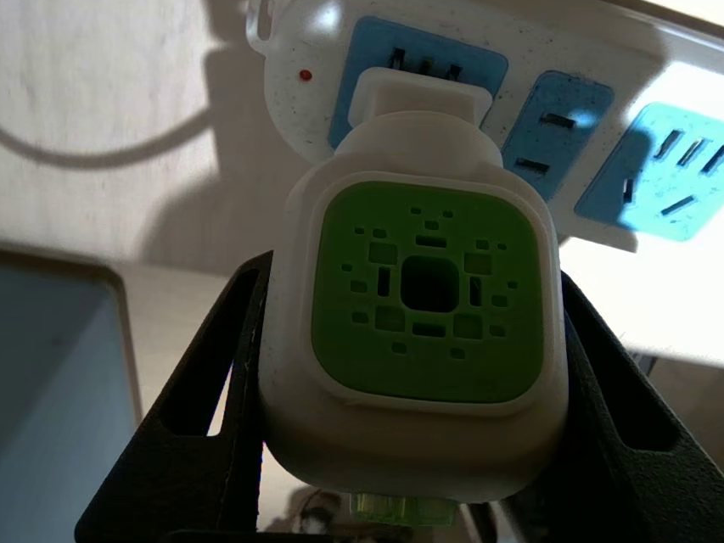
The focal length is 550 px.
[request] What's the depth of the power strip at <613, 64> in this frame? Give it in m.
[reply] 0.152 metres
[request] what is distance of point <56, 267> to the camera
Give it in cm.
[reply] 122.3 centimetres
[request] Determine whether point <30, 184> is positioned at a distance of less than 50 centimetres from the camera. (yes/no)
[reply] yes
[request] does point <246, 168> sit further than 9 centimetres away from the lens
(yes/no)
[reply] yes
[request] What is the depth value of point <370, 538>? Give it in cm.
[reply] 180.6 centimetres
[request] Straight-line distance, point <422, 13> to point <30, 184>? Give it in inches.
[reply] 6.2 inches
